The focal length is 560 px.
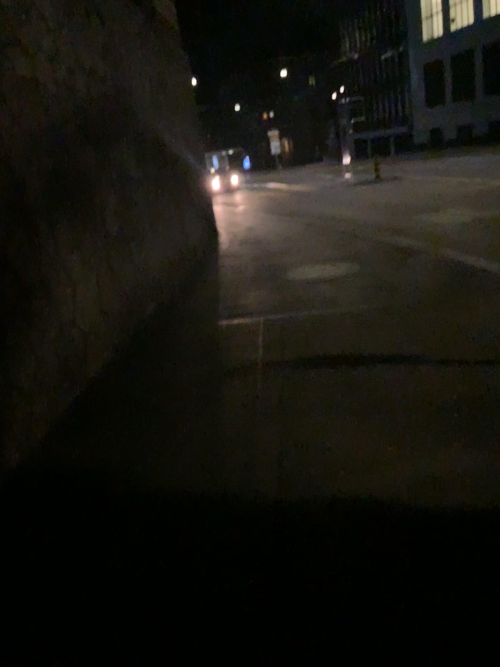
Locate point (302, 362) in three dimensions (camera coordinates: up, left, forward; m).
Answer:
(-0.27, -0.40, 4.17)

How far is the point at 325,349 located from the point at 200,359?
3.23 feet

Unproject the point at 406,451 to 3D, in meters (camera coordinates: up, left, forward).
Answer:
(-0.62, -0.79, 2.79)

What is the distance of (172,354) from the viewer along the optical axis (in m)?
4.55

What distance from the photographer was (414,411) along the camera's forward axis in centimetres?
319

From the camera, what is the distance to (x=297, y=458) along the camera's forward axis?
2.83 meters

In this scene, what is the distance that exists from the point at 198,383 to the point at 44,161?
76.5 inches

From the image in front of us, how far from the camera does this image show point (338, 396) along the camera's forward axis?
11.5ft

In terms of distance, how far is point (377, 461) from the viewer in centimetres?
272

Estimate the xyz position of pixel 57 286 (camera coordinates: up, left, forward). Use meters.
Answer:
(0.28, 1.36, 3.96)

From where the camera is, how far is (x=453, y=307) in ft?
15.5

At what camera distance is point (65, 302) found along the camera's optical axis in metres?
4.09

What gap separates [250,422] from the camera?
327 centimetres

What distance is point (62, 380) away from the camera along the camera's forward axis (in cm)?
384
